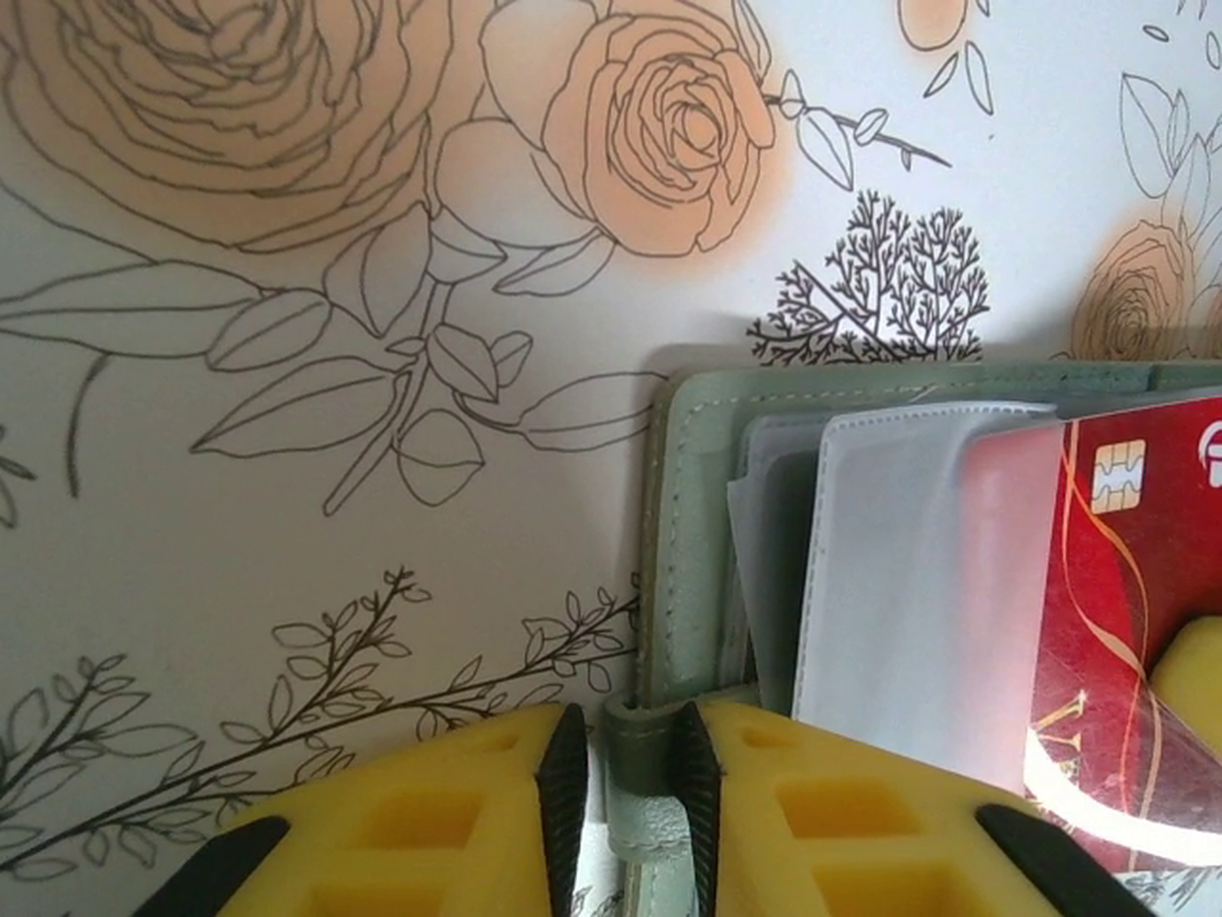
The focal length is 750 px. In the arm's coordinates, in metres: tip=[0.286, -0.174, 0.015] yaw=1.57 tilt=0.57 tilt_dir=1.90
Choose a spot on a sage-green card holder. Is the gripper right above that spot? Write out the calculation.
Sage-green card holder: at (707, 409)
Where the gripper would land: (631, 732)
Error right in the image ≈ 0.012 m
Error up in the image ≈ 0.040 m
Image right, in the arm's axes = (cos(yaw), sin(yaw)) = (cos(1.57), sin(1.57)) = (0.001, 1.000)
Image up, in the arm's axes = (-sin(yaw), cos(yaw)) = (-1.000, 0.001)
Move = error right × image right + error up × image up = 0.012 × (0.001, 1.000) + 0.040 × (-1.000, 0.001) = (-0.040, 0.012) m
New position = tip + move = (0.286, -0.174) + (-0.040, 0.012) = (0.246, -0.162) m
Distance to move = √((-0.040)² + 0.012²) = 0.042 m
Lined up (within 0.02 m)? 0.042 ≥ 0.02, so no
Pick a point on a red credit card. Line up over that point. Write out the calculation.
Red credit card: at (1135, 562)
Where the gripper would land: (631, 732)
Error right in the image ≈ 0.082 m
Error up in the image ≈ 0.009 m
Image right, in the arm's axes = (cos(yaw), sin(yaw)) = (cos(1.57), sin(1.57)) = (0.001, 1.000)
Image up, in the arm's axes = (-sin(yaw), cos(yaw)) = (-1.000, 0.001)
Move = error right × image right + error up × image up = 0.082 × (0.001, 1.000) + 0.009 × (-1.000, 0.001) = (-0.009, 0.082) m
New position = tip + move = (0.286, -0.174) + (-0.009, 0.082) = (0.277, -0.092) m
Distance to move = √((-0.009)² + 0.082²) = 0.082 m
Lined up before moving (within 0.02 m)? 0.082 ≥ 0.02, so no
